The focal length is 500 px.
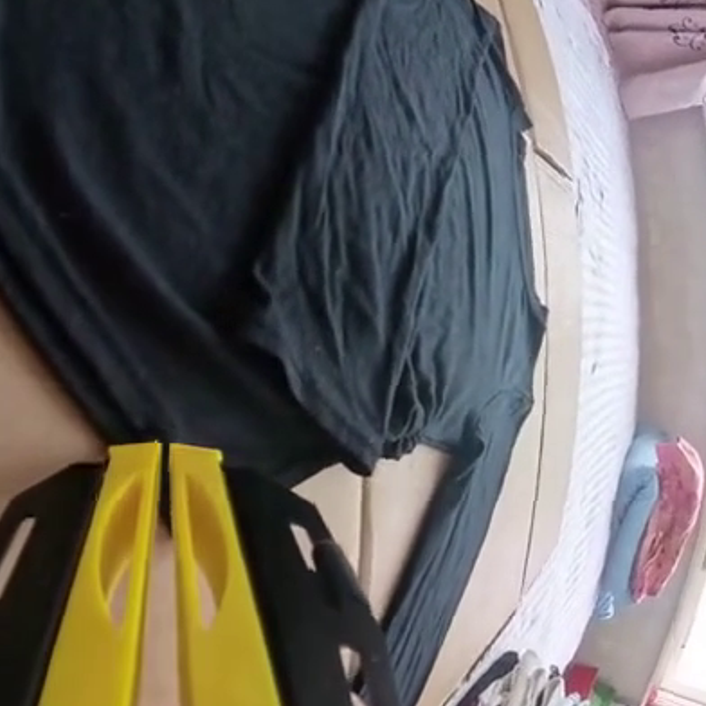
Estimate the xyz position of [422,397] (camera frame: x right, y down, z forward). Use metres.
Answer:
(0.062, 0.037, 0.457)

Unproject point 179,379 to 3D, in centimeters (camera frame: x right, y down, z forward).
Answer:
(-8.8, 1.2, 25.0)

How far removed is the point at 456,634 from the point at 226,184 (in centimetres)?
65.2

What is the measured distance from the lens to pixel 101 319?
8.51 inches

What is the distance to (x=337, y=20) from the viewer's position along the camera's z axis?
0.378m

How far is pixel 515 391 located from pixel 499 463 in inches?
4.05

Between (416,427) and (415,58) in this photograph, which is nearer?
(416,427)

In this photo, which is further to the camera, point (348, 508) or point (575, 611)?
point (575, 611)

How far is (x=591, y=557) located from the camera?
6.333ft

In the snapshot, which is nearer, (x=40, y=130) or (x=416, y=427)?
(x=40, y=130)

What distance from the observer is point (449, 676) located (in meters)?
0.659

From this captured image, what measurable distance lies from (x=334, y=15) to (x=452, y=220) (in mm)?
233

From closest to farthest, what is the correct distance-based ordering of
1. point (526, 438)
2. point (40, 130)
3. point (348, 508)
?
point (40, 130) < point (348, 508) < point (526, 438)

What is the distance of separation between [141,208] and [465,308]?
39.6 cm

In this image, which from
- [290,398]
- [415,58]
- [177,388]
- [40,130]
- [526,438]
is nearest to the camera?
[40,130]

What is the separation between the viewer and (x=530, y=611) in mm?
1119

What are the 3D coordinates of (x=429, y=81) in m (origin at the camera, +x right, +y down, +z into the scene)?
(0.095, -0.274, 0.505)

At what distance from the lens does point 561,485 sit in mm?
1139

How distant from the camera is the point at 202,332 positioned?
10.06 inches

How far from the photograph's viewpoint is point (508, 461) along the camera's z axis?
0.741 meters

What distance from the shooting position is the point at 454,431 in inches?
21.09

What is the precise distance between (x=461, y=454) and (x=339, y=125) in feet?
1.164

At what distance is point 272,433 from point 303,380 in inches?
1.42
